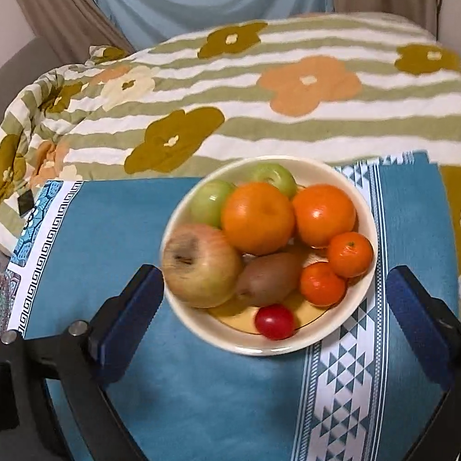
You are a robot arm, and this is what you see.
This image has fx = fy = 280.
quick one: in the image, would the big orange at (257, 216) go down or up to get to the cherry tomato at (272, 321)?
=> Down.
Which way, up or down in the image, would the big orange at (257, 216) have to slide to end up at the fruit bowl at (214, 325)?
=> Down.
In terms of width, is the big orange at (257, 216) larger than 100 mm? Write 1 for yes and 0 for no.
=> 0
What 3D move in camera directions (left/right, up/down, forward/back) takes the cherry tomato at (272, 321) to the position of the kiwi at (267, 280)?
=> Left by 4 mm, then up by 38 mm, then back by 9 mm.
